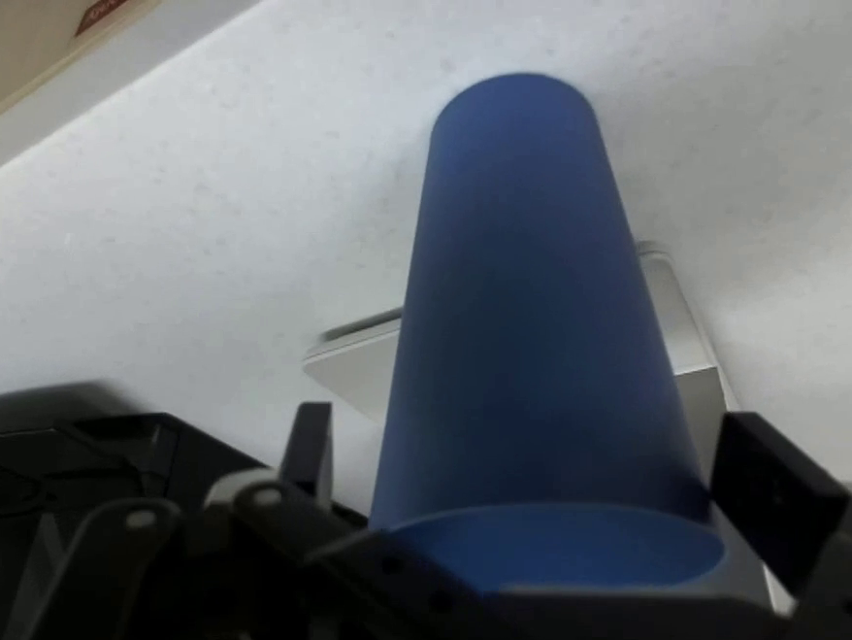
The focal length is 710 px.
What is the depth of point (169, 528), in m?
0.11
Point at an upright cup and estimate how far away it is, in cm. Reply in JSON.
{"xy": [535, 320], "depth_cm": 16.5}
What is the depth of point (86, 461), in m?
0.42
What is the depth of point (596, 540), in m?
0.15
